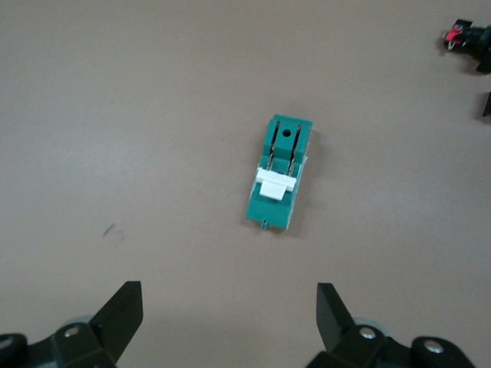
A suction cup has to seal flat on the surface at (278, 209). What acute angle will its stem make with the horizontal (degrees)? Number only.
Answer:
88
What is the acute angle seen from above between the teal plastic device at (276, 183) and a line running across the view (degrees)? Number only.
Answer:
73
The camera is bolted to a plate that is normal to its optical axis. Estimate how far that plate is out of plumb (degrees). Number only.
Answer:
74
